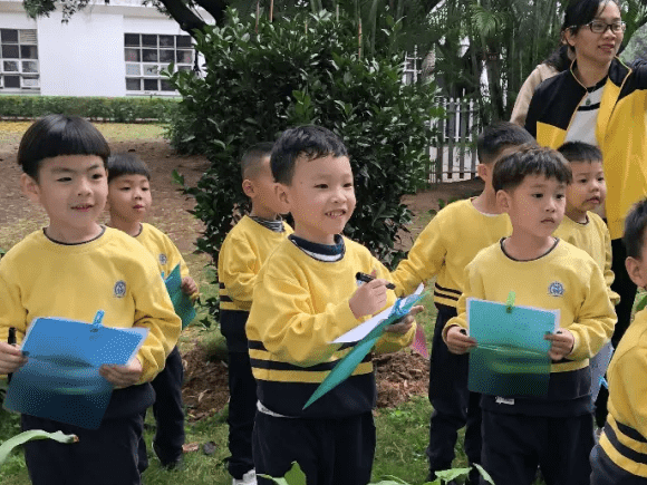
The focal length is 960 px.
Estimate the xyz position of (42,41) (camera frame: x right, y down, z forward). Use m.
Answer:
(-8.70, -6.19, 30.61)

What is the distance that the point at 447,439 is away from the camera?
386cm

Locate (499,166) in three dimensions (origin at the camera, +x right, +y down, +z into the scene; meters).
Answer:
(0.56, -0.24, 3.07)

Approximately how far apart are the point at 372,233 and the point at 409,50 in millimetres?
5023

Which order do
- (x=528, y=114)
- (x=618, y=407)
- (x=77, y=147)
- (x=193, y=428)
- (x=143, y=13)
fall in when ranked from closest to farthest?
1. (x=618, y=407)
2. (x=77, y=147)
3. (x=528, y=114)
4. (x=193, y=428)
5. (x=143, y=13)

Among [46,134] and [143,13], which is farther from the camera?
[143,13]

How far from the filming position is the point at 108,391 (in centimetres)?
262

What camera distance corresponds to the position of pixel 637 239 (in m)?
2.25

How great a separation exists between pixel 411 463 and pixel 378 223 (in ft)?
4.76

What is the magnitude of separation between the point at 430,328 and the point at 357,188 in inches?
72.8

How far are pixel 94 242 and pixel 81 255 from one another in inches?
2.1

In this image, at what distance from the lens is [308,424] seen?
276 centimetres

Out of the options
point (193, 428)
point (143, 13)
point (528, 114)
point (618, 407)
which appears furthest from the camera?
point (143, 13)

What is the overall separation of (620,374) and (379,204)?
3.14 metres

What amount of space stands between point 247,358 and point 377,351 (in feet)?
4.59

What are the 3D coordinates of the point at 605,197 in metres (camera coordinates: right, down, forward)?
(1.11, -0.17, 3.76)

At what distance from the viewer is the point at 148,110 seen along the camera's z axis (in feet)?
91.4

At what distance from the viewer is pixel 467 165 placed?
51.7 ft

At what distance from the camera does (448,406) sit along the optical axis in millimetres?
3855

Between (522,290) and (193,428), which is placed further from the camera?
(193,428)

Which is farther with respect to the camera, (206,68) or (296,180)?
(206,68)

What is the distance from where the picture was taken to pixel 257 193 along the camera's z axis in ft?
13.6

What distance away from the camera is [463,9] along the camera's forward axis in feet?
30.5
